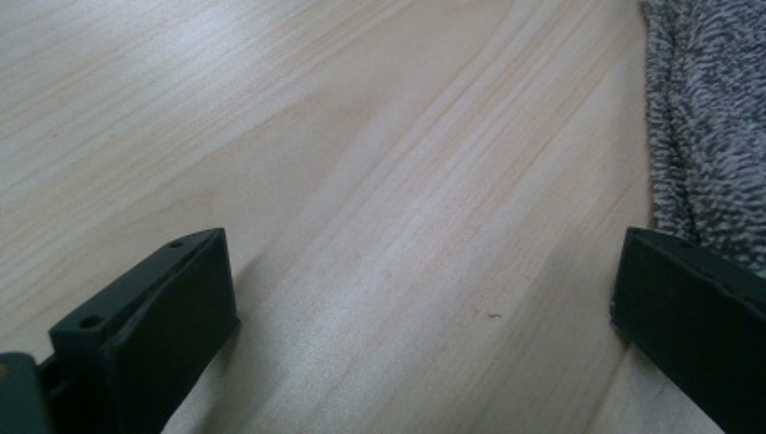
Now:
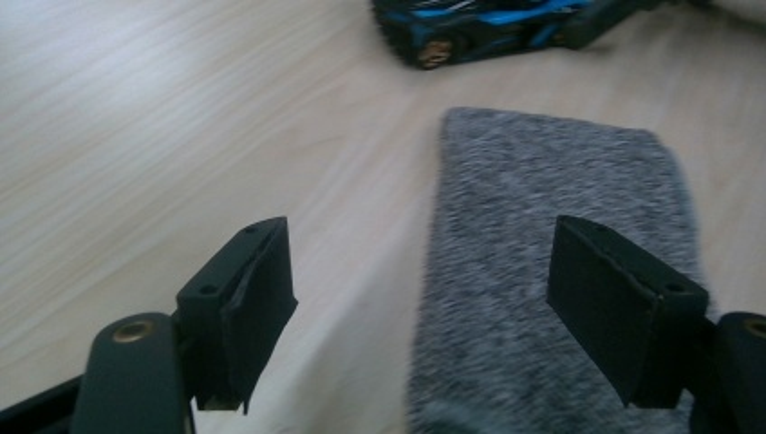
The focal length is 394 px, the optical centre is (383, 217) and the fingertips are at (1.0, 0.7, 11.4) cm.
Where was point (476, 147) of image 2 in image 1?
[715, 9]
